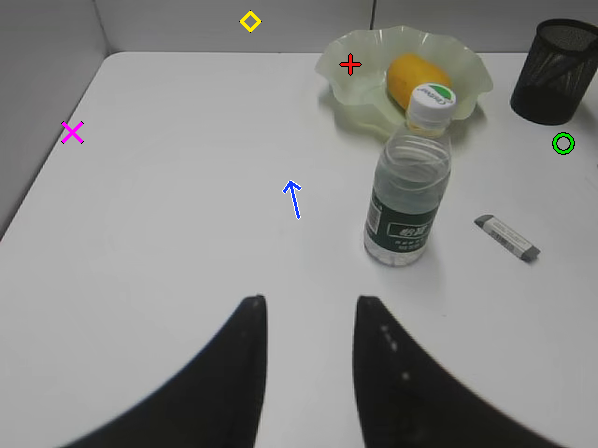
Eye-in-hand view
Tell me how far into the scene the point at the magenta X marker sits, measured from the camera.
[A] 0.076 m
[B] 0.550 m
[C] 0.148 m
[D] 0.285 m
[B]

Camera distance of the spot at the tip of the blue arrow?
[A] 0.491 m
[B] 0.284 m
[A]

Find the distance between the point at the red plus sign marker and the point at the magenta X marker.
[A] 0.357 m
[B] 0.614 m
[A]

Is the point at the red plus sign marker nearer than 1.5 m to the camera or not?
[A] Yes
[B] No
[A]

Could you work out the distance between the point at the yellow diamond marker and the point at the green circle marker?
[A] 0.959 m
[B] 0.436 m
[B]

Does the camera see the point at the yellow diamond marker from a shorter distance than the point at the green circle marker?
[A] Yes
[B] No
[B]

